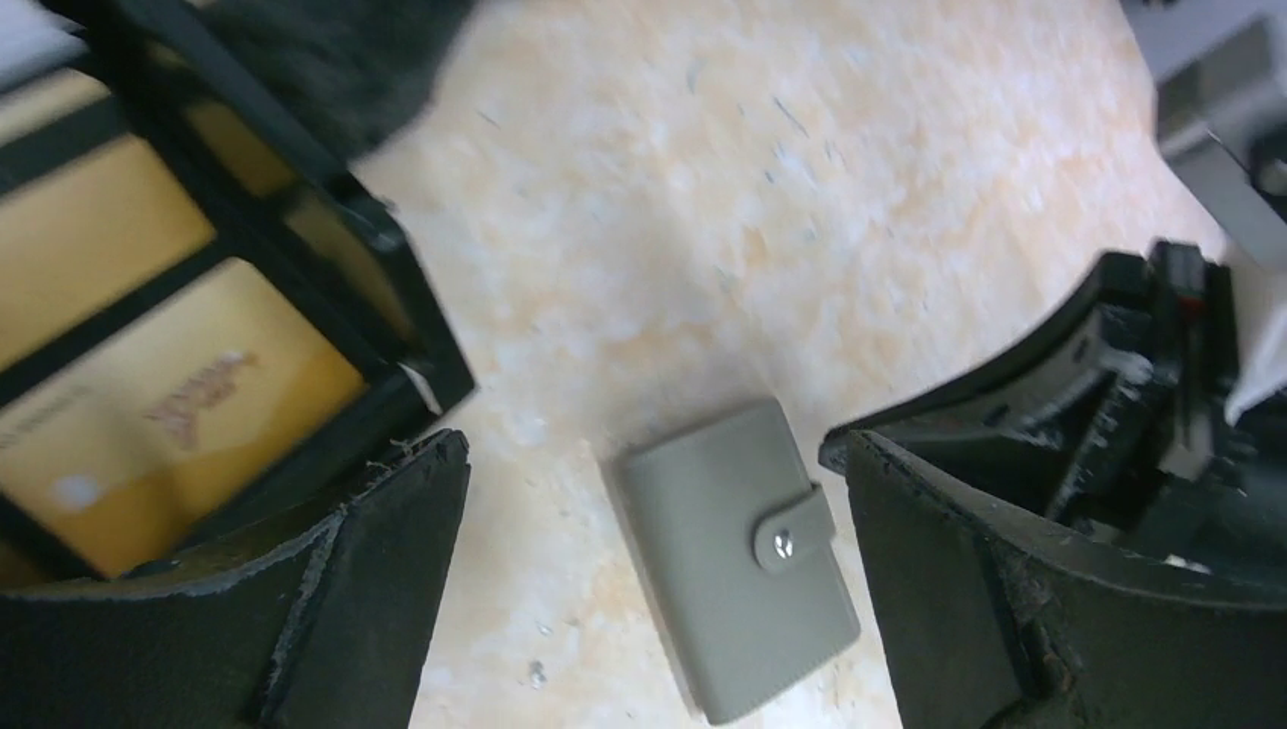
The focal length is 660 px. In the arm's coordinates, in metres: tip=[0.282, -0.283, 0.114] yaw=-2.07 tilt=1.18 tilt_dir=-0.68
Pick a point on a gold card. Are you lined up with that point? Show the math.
Gold card: at (158, 424)
Spot straight below the gripper: (543, 485)
Offset right in the image ≈ -0.117 m
Offset up in the image ≈ 0.012 m
Image right, in the arm's axes = (cos(yaw), sin(yaw)) = (cos(-2.07), sin(-2.07)) = (-0.479, -0.878)
Image up, in the arm's axes = (-sin(yaw), cos(yaw)) = (0.878, -0.479)
Move = offset right × image right + offset up × image up = -0.117 × (-0.479, -0.878) + 0.012 × (0.878, -0.479) = (0.067, 0.097) m
New position = tip + move = (0.282, -0.283) + (0.067, 0.097) = (0.349, -0.186) m
Distance to move = √(0.067² + 0.097²) = 0.118 m
Lined up (within 0.02 m)? 0.118 ≥ 0.02, so no
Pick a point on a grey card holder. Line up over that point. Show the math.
Grey card holder: at (721, 500)
Spot straight below the gripper: (543, 485)
Offset right in the image ≈ 0.067 m
Offset up in the image ≈ -0.004 m
Image right, in the arm's axes = (cos(yaw), sin(yaw)) = (cos(-2.07), sin(-2.07)) = (-0.479, -0.878)
Image up, in the arm's axes = (-sin(yaw), cos(yaw)) = (0.878, -0.479)
Move = offset right × image right + offset up × image up = 0.067 × (-0.479, -0.878) + (-0.004) × (0.878, -0.479) = (-0.036, -0.057) m
New position = tip + move = (0.282, -0.283) + (-0.036, -0.057) = (0.246, -0.340) m
Distance to move = √((-0.036)² + (-0.057)²) = 0.067 m
Lined up already (within 0.02 m)? 0.067 ≥ 0.02, so no
